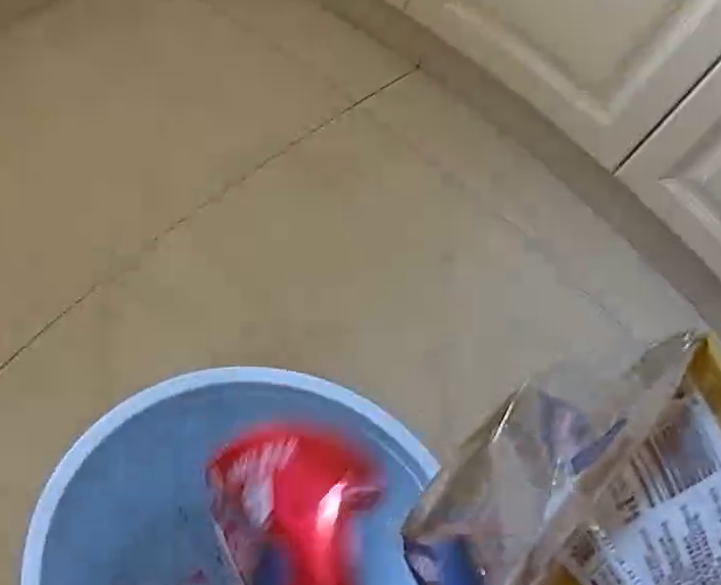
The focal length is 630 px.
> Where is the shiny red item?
In the round blue container
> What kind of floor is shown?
Beige tiled floor
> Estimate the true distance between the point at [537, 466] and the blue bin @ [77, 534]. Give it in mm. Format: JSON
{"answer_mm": 263}
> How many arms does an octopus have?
Eight
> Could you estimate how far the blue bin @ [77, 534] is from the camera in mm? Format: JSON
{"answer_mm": 305}
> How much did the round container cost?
Can't tell from the photo
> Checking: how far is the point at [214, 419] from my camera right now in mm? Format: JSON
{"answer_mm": 364}
